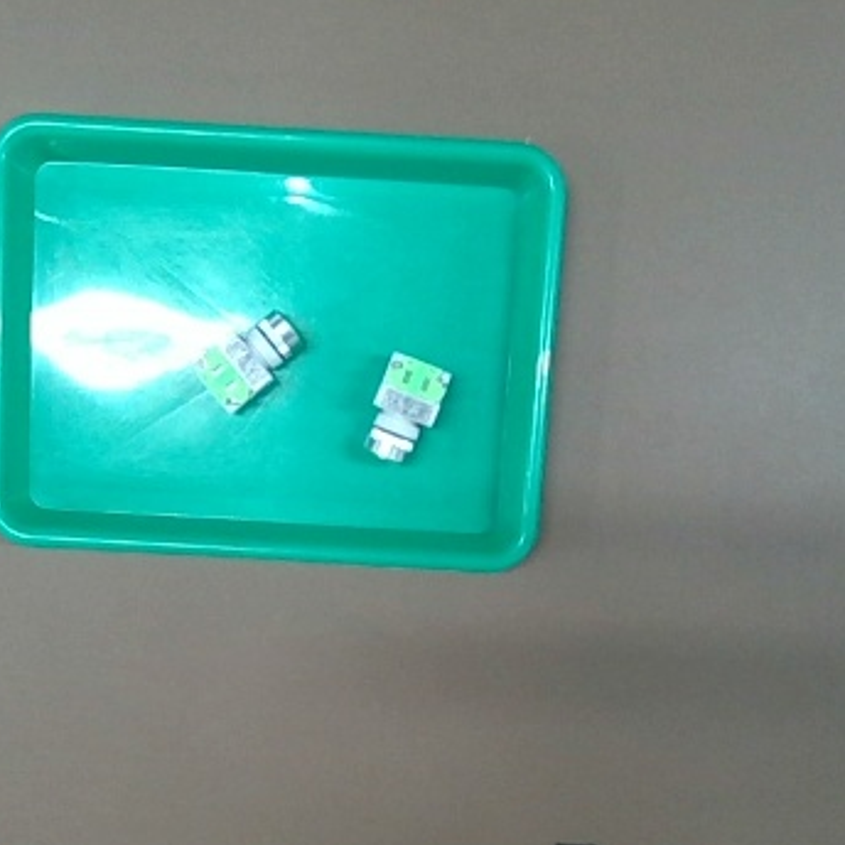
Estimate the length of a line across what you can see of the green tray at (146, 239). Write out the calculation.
Real size ≈ 25.0 cm
Edge pixels: (256, 555), (280, 131)
Apparent size = √((280 - 256)² + (555 - 131)²) = 425 px
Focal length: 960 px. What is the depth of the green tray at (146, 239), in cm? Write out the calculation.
Distance = focal length × real size / apparent size = 960 × 25.0 / 425 = 56.5 cm
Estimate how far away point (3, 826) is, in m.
0.629
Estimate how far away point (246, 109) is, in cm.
57.0
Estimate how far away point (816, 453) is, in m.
0.602
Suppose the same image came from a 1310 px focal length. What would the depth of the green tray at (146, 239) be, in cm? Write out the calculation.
Distance = focal length × real size / apparent size = 1310 × 25.0 / 425 = 77.1 cm
